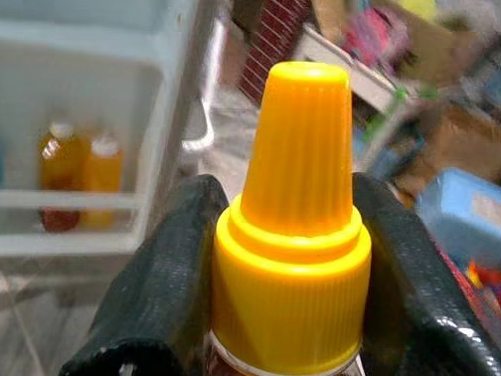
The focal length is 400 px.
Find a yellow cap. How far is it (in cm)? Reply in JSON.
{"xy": [290, 262], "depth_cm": 6.3}
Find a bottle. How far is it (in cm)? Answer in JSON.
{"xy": [102, 164], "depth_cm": 56.1}
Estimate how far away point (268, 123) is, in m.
0.065
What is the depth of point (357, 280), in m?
0.066
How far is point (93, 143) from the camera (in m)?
0.547
